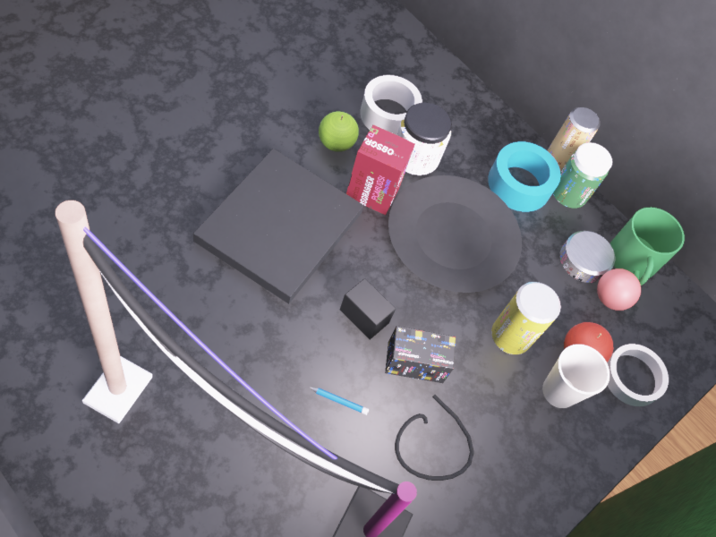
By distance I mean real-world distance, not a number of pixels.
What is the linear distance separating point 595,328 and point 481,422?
226mm

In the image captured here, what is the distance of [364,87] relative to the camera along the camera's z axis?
1.42 m

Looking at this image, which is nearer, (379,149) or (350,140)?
(379,149)

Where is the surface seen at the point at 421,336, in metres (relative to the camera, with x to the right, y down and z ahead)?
(0.092, 0.097, 1.128)

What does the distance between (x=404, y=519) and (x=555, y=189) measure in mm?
634

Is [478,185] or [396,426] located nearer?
[396,426]

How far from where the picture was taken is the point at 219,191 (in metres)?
1.26

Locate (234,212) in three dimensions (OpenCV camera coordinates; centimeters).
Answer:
(-19.3, -8.7, 121.7)

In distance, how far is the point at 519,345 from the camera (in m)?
1.17

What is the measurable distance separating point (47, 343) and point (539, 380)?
0.72 metres

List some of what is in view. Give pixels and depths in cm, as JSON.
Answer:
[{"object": "box", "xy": [420, 354], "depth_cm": 111.3}]

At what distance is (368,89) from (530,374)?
55.8cm

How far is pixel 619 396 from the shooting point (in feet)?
3.92

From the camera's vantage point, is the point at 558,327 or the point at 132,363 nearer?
the point at 132,363

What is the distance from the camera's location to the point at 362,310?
3.740 ft

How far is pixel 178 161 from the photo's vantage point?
127.6 centimetres

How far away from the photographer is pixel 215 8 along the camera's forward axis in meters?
1.46

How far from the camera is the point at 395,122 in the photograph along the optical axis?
133.9 cm
